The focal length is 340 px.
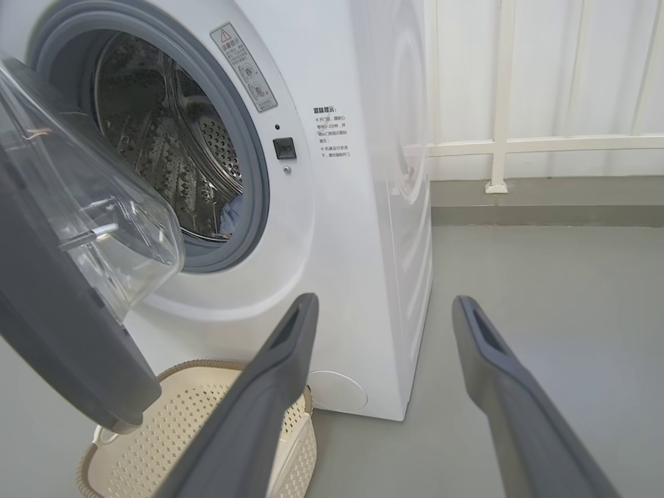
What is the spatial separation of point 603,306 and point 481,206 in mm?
427

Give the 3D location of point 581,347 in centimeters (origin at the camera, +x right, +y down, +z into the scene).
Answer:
(45.5, 18.2, 56.2)

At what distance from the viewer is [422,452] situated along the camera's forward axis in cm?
47.8

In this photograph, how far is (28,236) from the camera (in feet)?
0.606

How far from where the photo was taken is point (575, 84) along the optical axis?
0.828m

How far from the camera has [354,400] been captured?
19.96 inches

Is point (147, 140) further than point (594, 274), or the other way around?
point (594, 274)

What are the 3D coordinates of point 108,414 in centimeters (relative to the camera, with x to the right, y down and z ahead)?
(-13.7, 10.2, 22.1)

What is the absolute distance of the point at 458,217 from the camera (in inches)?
39.21

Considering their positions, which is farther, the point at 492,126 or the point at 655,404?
the point at 492,126

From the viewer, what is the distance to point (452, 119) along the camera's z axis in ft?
3.229

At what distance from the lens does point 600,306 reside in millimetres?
633

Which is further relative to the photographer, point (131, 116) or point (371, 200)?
point (131, 116)

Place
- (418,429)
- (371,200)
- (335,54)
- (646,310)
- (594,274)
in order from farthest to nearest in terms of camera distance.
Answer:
(594,274) > (646,310) > (418,429) > (371,200) > (335,54)

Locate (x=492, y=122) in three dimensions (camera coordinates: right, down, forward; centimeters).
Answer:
(47.6, -37.6, 94.9)

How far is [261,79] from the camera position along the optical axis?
0.323 m

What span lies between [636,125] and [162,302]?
1213 millimetres

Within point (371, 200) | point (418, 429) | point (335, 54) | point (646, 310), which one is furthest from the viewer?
point (646, 310)

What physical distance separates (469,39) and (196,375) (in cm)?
101.8

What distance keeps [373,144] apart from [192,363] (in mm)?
452

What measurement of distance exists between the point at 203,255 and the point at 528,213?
0.873 metres

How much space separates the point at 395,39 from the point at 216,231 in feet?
1.477

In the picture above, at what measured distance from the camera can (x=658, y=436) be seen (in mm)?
407
